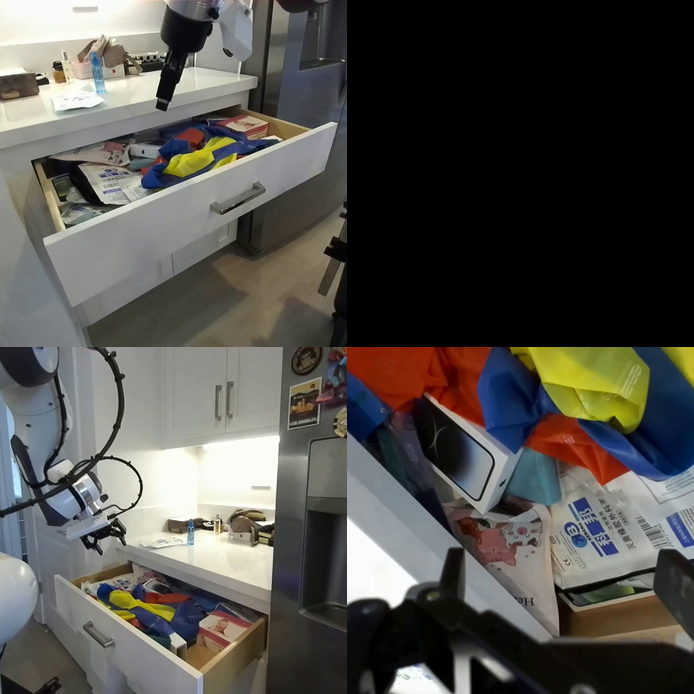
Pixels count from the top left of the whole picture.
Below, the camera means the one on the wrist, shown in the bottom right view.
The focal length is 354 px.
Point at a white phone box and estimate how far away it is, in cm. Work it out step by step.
Location: (465, 453)
Opposite edges: (416, 431), (508, 483)
Size in pixels = sqrt((508 - 416)^2 + (483 - 431)^2) = 106 px
True size: about 12.7 cm
Depth = focal length * true size / size in pixels = 354 * 12.7 / 106 = 42.4 cm
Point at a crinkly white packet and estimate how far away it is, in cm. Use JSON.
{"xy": [639, 535], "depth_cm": 38.7}
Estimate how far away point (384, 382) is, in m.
0.36
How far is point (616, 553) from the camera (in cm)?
41.4
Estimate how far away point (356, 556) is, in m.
0.37
